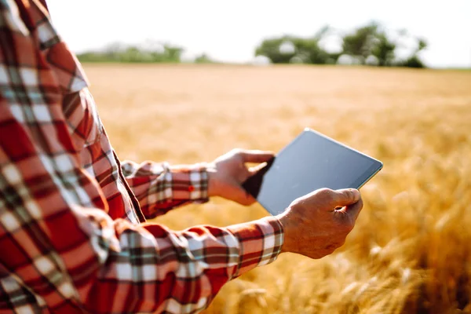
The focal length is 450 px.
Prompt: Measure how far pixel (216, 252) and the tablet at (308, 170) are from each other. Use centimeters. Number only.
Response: 26.3

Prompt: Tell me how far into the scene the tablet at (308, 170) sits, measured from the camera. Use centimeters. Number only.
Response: 71.2

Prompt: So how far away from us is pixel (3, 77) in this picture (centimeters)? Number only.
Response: 43.0

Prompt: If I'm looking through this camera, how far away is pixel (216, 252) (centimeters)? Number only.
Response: 50.6

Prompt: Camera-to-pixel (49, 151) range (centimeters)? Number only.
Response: 44.0

